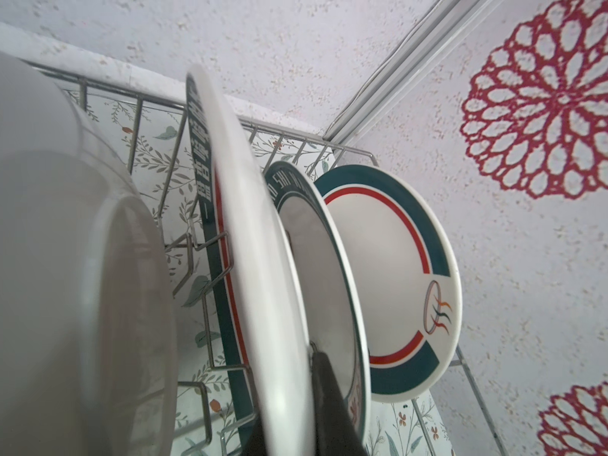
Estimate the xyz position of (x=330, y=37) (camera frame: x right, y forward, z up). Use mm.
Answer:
(37, 342, 242)

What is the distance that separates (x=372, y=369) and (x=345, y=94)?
402 millimetres

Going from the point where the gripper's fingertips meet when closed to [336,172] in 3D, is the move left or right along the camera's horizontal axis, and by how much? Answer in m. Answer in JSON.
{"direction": "right", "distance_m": 0.029}

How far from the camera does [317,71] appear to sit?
1.259ft

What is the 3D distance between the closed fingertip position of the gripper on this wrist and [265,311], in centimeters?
4.6

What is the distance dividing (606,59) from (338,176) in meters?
0.309

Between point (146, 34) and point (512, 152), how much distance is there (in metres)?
0.454

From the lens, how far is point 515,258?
330 millimetres

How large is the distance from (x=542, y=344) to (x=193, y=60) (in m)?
0.542

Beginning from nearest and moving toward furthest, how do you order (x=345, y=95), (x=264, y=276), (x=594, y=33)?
(x=264, y=276)
(x=594, y=33)
(x=345, y=95)

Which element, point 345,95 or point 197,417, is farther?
point 345,95

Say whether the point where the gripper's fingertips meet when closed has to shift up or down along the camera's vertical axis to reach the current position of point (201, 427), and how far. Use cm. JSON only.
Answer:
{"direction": "down", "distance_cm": 9.3}

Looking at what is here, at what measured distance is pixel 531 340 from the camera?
0.323 metres

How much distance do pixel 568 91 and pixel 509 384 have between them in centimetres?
34.6

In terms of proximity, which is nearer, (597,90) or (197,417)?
(197,417)

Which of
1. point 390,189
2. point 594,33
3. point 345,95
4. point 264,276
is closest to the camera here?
point 264,276

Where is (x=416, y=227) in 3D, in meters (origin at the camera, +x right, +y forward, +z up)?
(0.078, 0.178, 0.001)

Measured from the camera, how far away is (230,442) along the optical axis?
20.4cm

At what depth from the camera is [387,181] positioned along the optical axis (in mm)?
193

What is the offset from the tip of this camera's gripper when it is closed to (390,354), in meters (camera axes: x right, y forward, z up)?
(0.067, 0.106, -0.043)

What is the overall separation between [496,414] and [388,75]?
491 millimetres

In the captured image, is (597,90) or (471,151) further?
(471,151)

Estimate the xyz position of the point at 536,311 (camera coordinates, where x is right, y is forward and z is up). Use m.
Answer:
(0.290, 0.318, -0.097)

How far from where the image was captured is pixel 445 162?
38.5 cm

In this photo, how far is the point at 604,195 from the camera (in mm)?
271

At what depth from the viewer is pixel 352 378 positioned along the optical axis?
4.55 inches

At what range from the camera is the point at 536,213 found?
31.2 cm
